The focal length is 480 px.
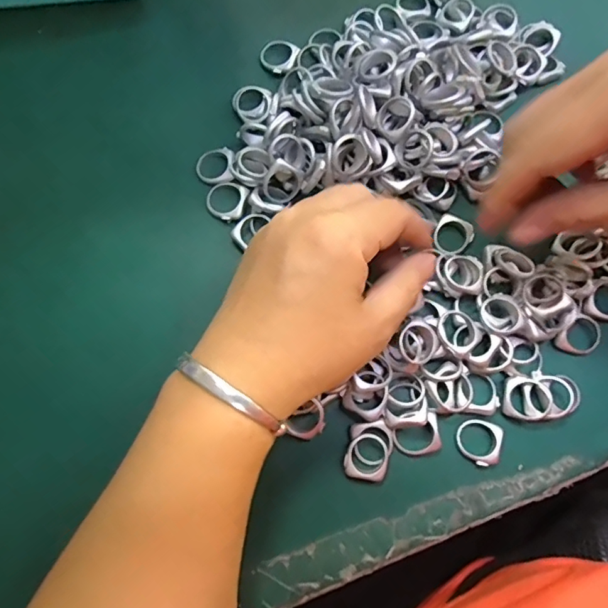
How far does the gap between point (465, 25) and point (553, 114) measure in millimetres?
144

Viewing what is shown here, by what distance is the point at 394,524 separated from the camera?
232mm

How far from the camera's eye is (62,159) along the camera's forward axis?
27.6 cm

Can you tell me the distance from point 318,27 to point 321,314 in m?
0.21

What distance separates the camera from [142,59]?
29.4 centimetres

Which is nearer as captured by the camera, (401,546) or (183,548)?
(183,548)

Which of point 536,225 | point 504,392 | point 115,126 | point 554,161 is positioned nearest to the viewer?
point 554,161

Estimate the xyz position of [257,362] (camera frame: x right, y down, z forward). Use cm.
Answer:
(-1.8, 2.2, 18.4)

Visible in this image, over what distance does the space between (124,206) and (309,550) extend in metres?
0.20

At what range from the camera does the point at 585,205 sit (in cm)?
20.1

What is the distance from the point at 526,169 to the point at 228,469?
0.17 metres

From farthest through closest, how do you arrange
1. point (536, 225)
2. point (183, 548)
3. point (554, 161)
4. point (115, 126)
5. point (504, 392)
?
1. point (115, 126)
2. point (504, 392)
3. point (536, 225)
4. point (554, 161)
5. point (183, 548)

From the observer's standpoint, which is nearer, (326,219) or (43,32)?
(326,219)

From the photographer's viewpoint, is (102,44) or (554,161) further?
(102,44)

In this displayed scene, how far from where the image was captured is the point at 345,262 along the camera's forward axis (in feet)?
0.61

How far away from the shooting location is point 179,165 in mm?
278

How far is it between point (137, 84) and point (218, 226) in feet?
0.35

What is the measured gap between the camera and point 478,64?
0.28 m

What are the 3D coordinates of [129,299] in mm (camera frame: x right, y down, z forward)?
(-93, -3, 257)

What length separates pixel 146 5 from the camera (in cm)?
30.4

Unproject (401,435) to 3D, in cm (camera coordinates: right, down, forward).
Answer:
(4.8, 6.5, 24.1)

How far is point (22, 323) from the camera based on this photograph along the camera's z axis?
0.25 meters

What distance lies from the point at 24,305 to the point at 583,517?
35.2 centimetres
